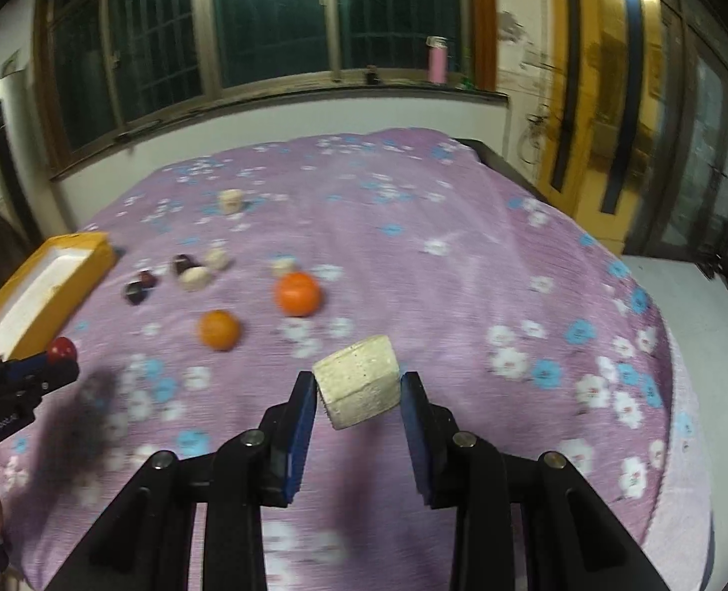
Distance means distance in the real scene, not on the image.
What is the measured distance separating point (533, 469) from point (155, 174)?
889mm

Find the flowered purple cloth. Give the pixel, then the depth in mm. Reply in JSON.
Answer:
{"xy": [460, 285], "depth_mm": 244}

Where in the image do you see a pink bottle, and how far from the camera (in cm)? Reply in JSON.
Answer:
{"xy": [436, 61], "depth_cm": 97.0}

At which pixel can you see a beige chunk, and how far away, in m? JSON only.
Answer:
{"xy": [358, 387], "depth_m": 0.108}

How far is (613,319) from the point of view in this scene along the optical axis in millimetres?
176

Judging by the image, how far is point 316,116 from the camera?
1154 mm

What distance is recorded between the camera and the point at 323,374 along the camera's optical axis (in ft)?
0.359

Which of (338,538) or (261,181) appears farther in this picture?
(261,181)

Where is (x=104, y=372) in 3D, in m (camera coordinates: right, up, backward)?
(-0.223, -0.065, -0.189)

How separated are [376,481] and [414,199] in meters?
0.316

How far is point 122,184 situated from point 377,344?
1879 mm

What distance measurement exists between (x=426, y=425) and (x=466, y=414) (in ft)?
0.305

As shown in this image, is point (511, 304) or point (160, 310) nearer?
point (511, 304)

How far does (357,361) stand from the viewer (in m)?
0.112

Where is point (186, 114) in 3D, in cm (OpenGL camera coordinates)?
(-81.7, 85.5, -108.1)

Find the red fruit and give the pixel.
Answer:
(63, 348)

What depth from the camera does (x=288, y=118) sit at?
115.4 centimetres

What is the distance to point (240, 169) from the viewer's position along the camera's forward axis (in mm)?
547

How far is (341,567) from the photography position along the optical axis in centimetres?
10.0

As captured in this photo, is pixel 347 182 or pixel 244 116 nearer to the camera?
pixel 347 182

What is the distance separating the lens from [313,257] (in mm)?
290
